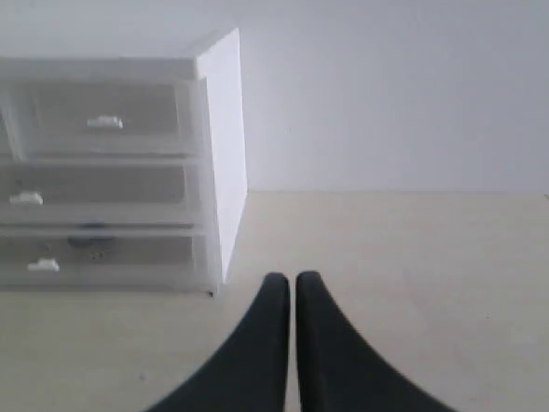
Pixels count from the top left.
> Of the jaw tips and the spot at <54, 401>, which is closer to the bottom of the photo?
the spot at <54, 401>
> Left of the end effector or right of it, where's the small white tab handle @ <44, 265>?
left
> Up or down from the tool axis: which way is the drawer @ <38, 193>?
down
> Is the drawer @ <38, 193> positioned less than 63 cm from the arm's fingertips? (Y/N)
Y
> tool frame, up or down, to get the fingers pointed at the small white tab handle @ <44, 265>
down
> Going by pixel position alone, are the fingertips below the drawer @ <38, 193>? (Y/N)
Y
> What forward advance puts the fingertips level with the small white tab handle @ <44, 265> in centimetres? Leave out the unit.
31.2
